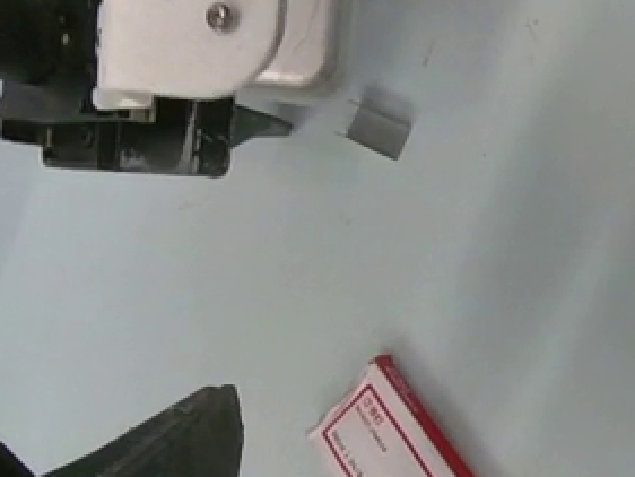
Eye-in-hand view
The distance from the camera to pixel (111, 310) is 15.6 inches.
In this image, the depth of pixel (308, 118) is roughly 13.5 inches.
Of pixel (213, 200) and pixel (213, 441), the lower depth value goes to pixel (213, 441).
Behind pixel (371, 460), at a greater camera distance, sits pixel (102, 353), by 4.2 inches.
The photo places pixel (602, 157) at a depth of 10.4 inches.
A straight line from pixel (102, 353) to pixel (213, 200) would be 3.4 inches long.
